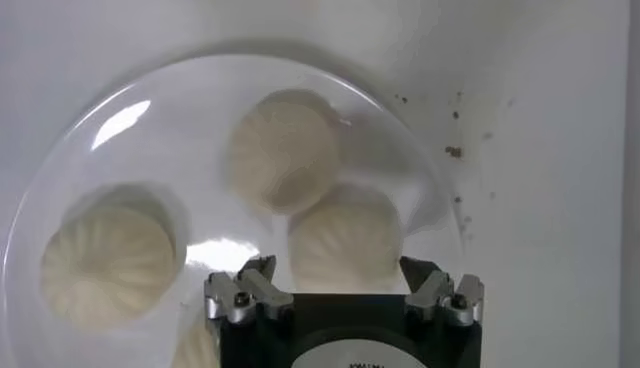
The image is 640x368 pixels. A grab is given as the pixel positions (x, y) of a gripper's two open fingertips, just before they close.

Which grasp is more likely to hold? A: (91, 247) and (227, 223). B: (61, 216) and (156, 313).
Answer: B

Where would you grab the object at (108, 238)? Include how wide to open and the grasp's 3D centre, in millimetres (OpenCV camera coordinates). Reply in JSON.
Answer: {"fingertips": [[64, 212], [164, 307]], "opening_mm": 90, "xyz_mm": [-140, 50, 223]}

